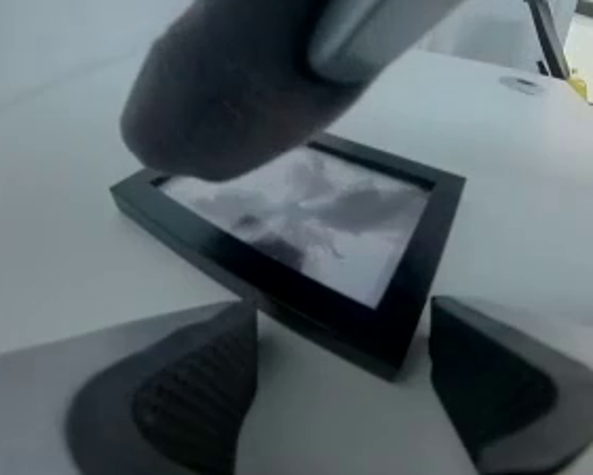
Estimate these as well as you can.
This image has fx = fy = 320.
Going straight from the surface at (x=237, y=9) to the cloth seen at (x=237, y=64) covers 1.8 cm.
As the crow flies, the surface at (x=488, y=34) to the surface at (x=450, y=427) is 184.7 cm.
Looking through the camera, the surface at (x=458, y=328) is about 6.5 cm away.
Of the surface at (x=499, y=15) and the surface at (x=450, y=427), the one farther from the camera is the surface at (x=499, y=15).
